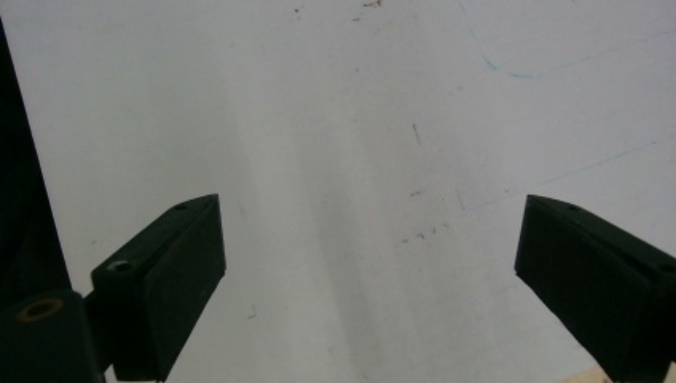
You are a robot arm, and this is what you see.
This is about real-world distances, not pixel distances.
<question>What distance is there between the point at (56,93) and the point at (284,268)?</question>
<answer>0.187 m</answer>
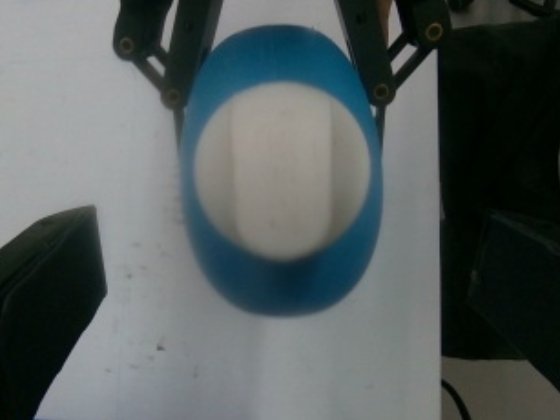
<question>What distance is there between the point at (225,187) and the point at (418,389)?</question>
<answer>0.355 m</answer>
